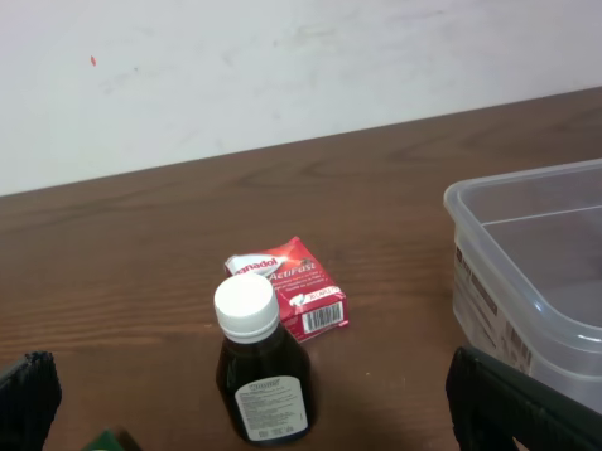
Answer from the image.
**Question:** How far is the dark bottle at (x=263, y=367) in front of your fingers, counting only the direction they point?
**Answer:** Still 8 centimetres.

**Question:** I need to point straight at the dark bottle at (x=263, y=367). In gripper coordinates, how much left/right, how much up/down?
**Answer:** The alignment correction needed for the dark bottle at (x=263, y=367) in gripper coordinates is 1 centimetre to the right and 8 centimetres down.

